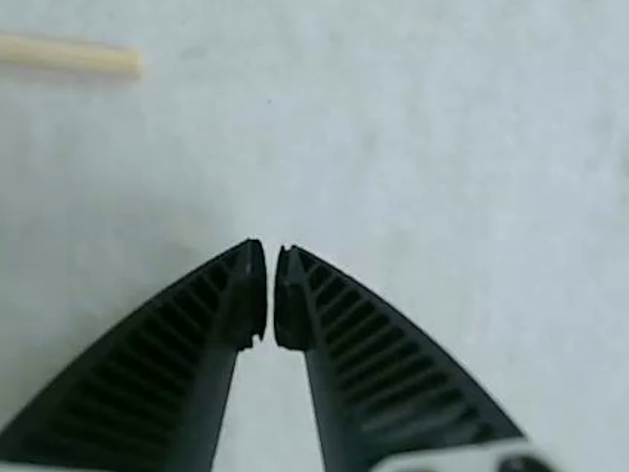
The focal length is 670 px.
<question>Checking: how far is the point at (88,280) from my camera right now?
A: 6.1 in B: 2.9 in C: 12.8 in D: 27.0 in</question>
<answer>A</answer>
<question>The point at (367,125) and the point at (597,375): which one is nearer to the camera?
A: the point at (367,125) B: the point at (597,375)</question>
<answer>A</answer>
<question>Give the 3D distance separating the point at (597,375) and the point at (46,126).
A: 2.5 in B: 4.2 in C: 7.1 in</question>
<answer>C</answer>
<question>how far is it the point at (367,125) to the point at (589,51)
A: 2.8 in B: 20.9 in C: 5.5 in D: 10.7 in</question>
<answer>A</answer>
<question>Between the point at (281,114) and the point at (589,51), which is nearer the lens?
A: the point at (281,114) B: the point at (589,51)</question>
<answer>A</answer>
